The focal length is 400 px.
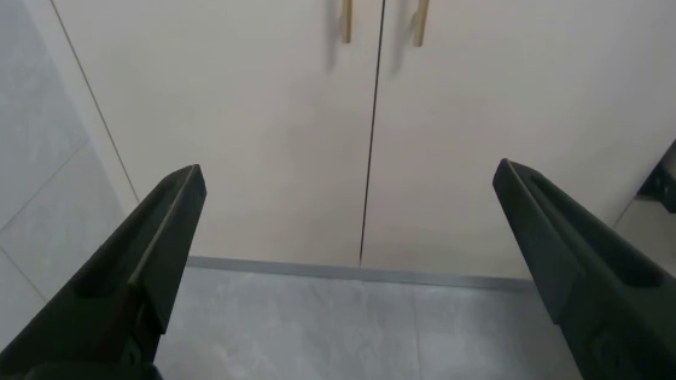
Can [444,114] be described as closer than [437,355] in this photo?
Yes

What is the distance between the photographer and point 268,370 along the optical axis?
2.314 feet

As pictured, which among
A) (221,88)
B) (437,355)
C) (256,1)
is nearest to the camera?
(256,1)

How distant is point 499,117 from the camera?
0.51 meters

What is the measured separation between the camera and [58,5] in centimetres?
44.7

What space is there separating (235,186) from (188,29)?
24.9cm

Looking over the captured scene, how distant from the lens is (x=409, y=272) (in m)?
0.75

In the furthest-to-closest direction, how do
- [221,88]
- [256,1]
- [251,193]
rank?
1. [251,193]
2. [221,88]
3. [256,1]

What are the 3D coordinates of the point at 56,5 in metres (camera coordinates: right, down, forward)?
(-0.332, -0.217, 0.447)

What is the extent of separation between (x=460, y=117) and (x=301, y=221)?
0.31 metres

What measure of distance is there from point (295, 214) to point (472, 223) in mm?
289

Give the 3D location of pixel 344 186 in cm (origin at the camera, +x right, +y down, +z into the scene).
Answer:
(0.9, -0.6, 61.2)

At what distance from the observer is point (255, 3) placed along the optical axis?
43.2 centimetres

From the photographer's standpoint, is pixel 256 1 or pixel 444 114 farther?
pixel 444 114

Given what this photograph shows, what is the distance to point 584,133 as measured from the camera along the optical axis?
518 mm

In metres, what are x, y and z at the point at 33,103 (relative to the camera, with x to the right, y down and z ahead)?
(-0.381, -0.109, 0.473)

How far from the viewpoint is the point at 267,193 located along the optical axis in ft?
2.07

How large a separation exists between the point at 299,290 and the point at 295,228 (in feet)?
0.66

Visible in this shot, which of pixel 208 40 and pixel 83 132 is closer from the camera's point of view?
pixel 208 40

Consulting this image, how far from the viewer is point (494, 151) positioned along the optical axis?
1.795 feet

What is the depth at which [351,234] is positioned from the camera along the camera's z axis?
68.6cm

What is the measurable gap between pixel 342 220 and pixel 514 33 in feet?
1.21

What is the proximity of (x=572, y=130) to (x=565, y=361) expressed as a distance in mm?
475
